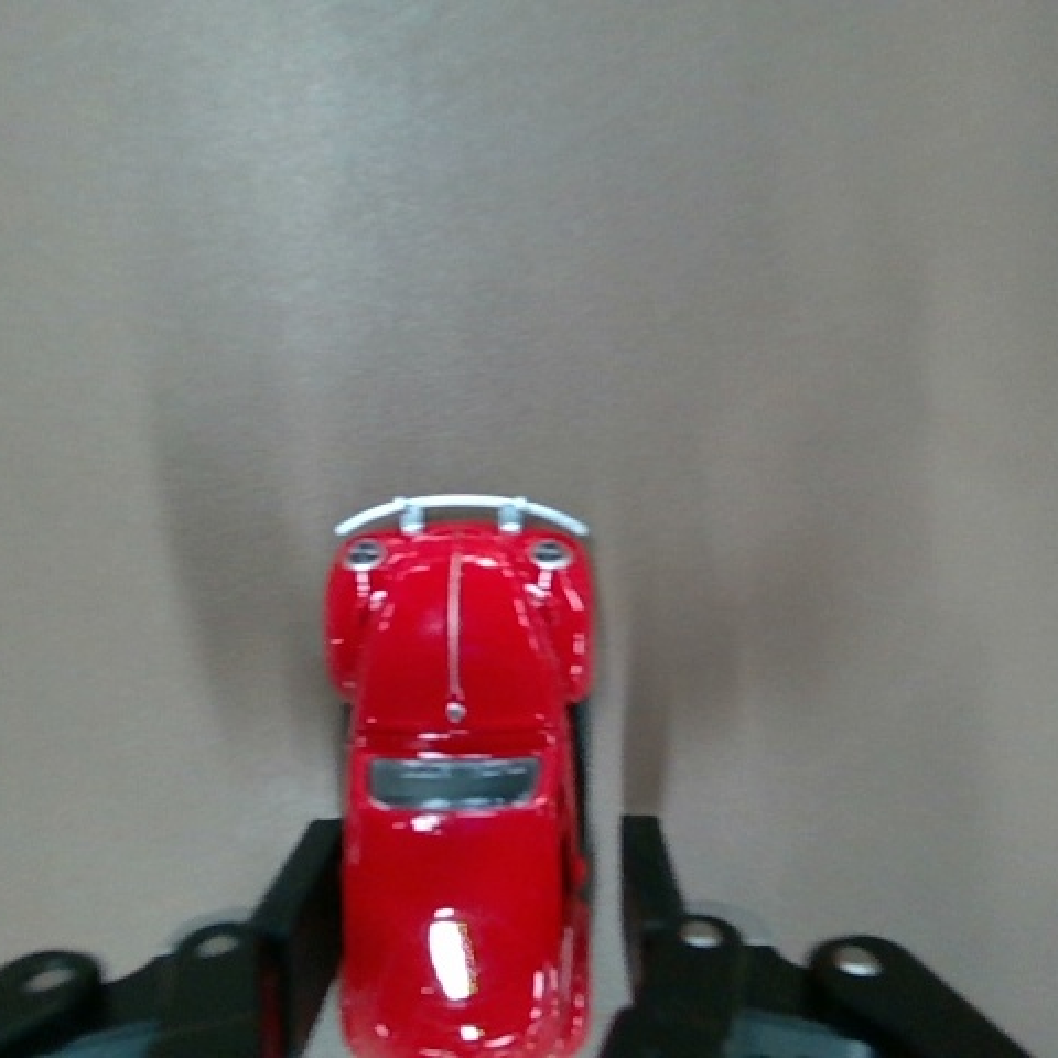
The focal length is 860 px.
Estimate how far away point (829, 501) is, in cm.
16.0
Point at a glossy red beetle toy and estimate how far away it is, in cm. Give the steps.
Position in the image: (459, 622)
Endpoints: (349, 776), (580, 776)
Size in pixels = 580 − 349 = 231 px
True size ≈ 3.8 cm
Distance from the camera = focal length × true size ÷ size in pixels = 860 × 3.8 ÷ 231 = 14.1 cm
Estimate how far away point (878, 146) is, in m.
0.152
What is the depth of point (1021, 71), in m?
0.152
